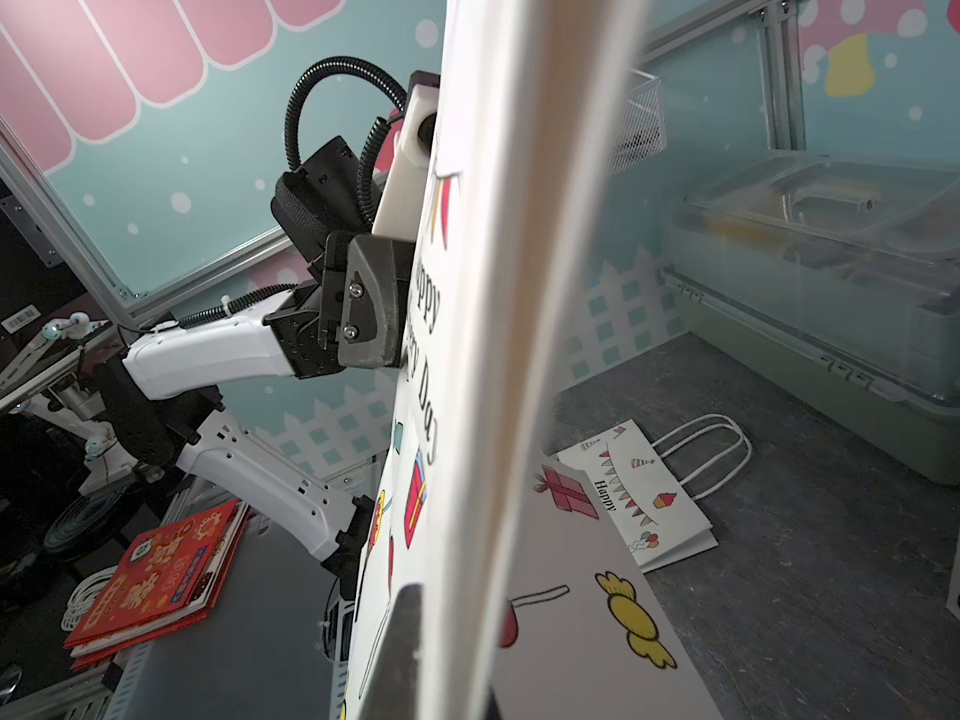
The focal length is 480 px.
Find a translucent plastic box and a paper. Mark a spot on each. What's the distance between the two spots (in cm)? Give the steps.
Translucent plastic box: at (881, 257), depth ≈ 44.5 cm
Paper: at (656, 514), depth ≈ 55.8 cm
Offset across the image ≈ 30.0 cm
Depth offset = 55.8 - 44.5 = 11.3 cm
Distance = sqrt(offset across the image^2 + depth offset^2) = sqrt(30.0^2 + 11.3^2) = 32.1 cm
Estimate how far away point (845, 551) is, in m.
0.460
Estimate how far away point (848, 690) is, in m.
0.383
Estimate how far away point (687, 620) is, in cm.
47.1
